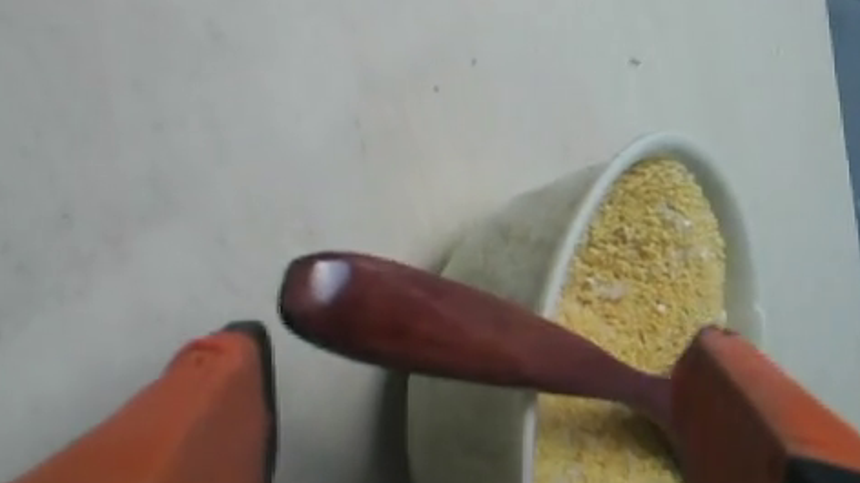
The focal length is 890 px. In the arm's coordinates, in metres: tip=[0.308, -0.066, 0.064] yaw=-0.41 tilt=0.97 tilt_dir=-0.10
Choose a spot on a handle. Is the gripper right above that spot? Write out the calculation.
Handle: pixel (383, 312)
Going straight down, the gripper lands at: (411, 367)
Offset right in the image ~ -0.005 m
Offset up in the image ~ 0.010 m
Image right, in the arm's axes = (cos(yaw), sin(yaw)) = (cos(-0.41), sin(-0.41)) = (0.917, -0.399)
Image up, in the arm's axes = (-sin(yaw), cos(yaw)) = (0.399, 0.917)
Move = offset right * image right + offset up * image up = -0.005 * (0.917, -0.399) + 0.010 * (0.399, 0.917) = (-0.001, 0.011) m
New position = tip + move = (0.308, -0.066) + (-0.001, 0.011) = (0.307, -0.055) m
Distance to move = sqrt((-0.001)**2 + 0.011**2) = 0.011 m
Lined up (within 0.02 m)? 0.011 < 0.02, so yes
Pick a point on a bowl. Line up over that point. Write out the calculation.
Bowl: pixel (469, 431)
Going straight down, the gripper lands at: (411, 367)
Offset right in the image ~ 0.038 m
Offset up in the image ~ -0.026 m
Image right, in the arm's axes = (cos(yaw), sin(yaw)) = (cos(-0.41), sin(-0.41)) = (0.917, -0.399)
Image up, in the arm's axes = (-sin(yaw), cos(yaw)) = (0.399, 0.917)
Move = offset right * image right + offset up * image up = 0.038 * (0.917, -0.399) + (-0.026) * (0.399, 0.917) = (0.024, -0.039) m
New position = tip + move = (0.308, -0.066) + (0.024, -0.039) = (0.332, -0.105) m
Distance to move = sqrt(0.024**2 + (-0.039)**2) = 0.046 m
Already lined up (within 0.02 m)? 0.046 >= 0.02, so no
